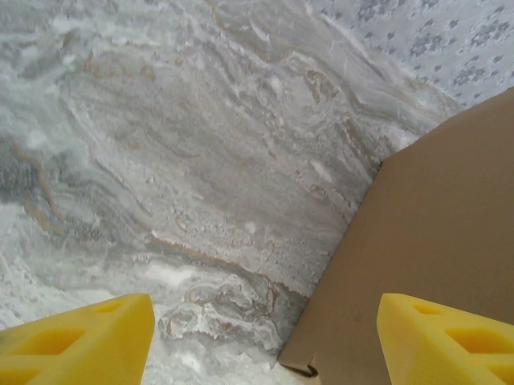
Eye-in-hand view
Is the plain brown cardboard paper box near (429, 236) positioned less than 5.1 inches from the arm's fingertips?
No.
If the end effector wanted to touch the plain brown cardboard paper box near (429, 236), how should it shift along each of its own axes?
Right 4.5 inches / down 2.0 inches / forward 4.6 inches.
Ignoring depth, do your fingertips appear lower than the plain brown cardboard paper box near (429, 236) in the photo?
Yes.
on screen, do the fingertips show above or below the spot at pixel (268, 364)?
Above.
